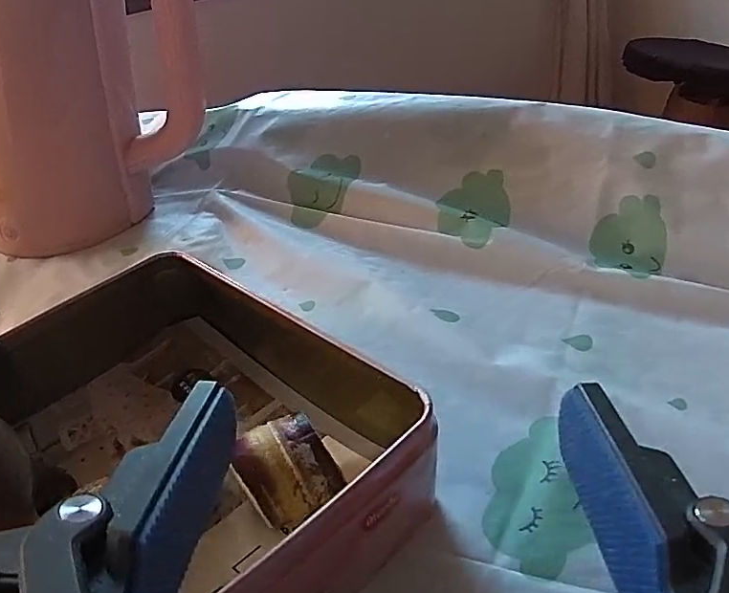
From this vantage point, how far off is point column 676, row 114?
roughly 173.3 cm

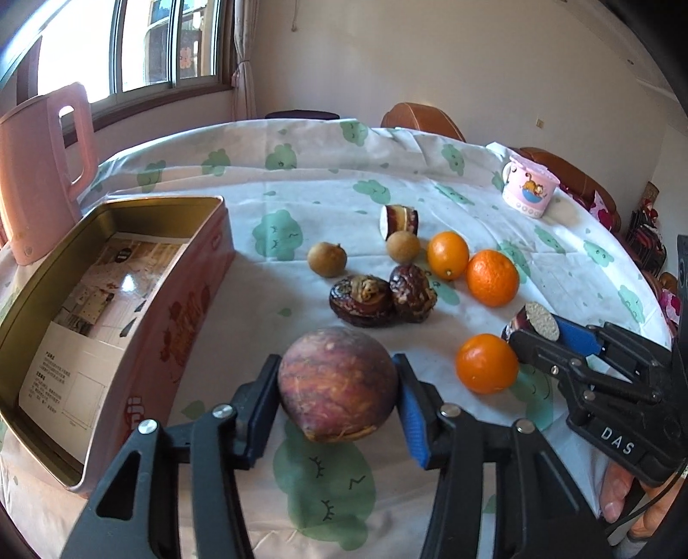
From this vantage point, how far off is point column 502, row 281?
roughly 16.3 cm

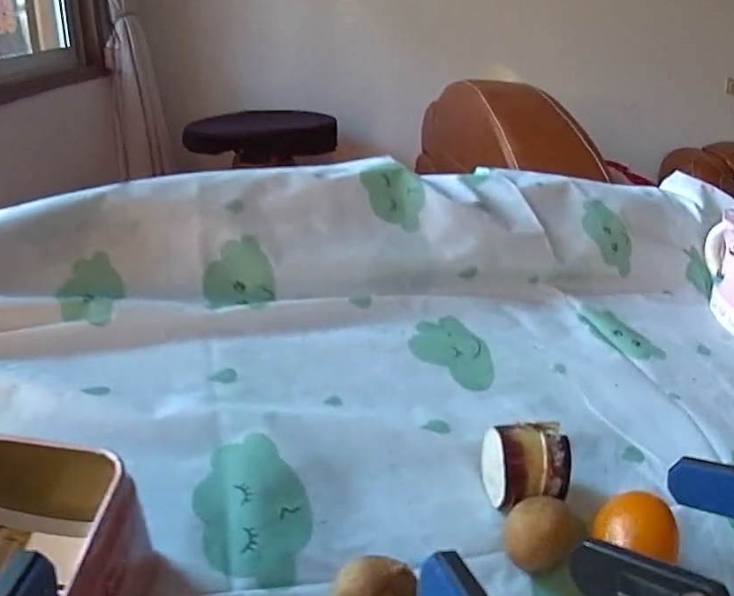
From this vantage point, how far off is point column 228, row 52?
roughly 220.5 cm

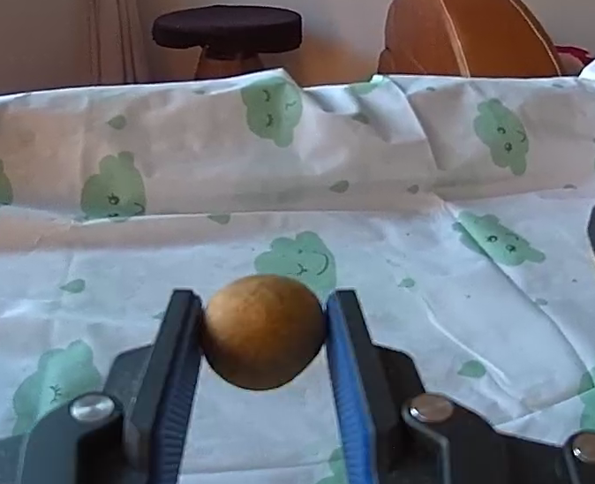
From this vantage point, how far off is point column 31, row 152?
roughly 33.1 cm

